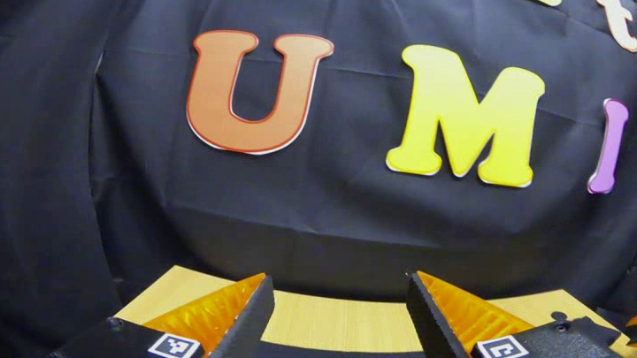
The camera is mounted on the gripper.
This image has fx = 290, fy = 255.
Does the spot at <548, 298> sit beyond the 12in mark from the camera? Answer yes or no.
yes

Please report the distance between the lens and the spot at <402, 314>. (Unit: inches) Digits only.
20.9

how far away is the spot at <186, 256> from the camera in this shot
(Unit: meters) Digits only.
0.628

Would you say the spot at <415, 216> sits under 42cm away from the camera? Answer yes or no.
no

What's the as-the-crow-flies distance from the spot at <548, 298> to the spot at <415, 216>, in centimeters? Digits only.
54.1

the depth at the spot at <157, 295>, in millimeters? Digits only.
470

